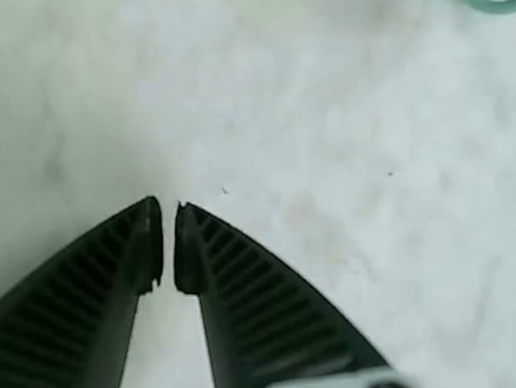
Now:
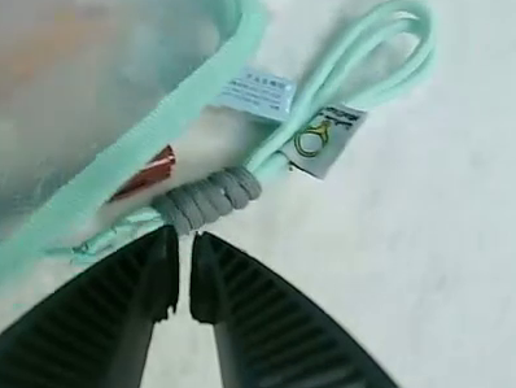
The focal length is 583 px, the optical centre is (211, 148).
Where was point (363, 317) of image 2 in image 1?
out of view
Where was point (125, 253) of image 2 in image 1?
on the gripper
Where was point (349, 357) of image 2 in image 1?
on the gripper
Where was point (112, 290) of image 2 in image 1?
on the gripper
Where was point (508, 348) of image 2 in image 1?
out of view
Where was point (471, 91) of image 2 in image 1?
out of view
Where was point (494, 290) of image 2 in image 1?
out of view
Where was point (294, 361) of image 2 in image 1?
on the gripper
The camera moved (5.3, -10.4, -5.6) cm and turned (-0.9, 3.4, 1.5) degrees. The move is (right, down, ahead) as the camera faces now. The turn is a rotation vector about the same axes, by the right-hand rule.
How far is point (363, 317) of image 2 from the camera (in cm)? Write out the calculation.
In image 1: out of view, so can't triangulate
Estimated depth ≈ 22.7 cm
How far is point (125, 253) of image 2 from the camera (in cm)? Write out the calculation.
In image 1: it moves with the camera, so can't triangulate
Estimated depth ≈ 11.8 cm
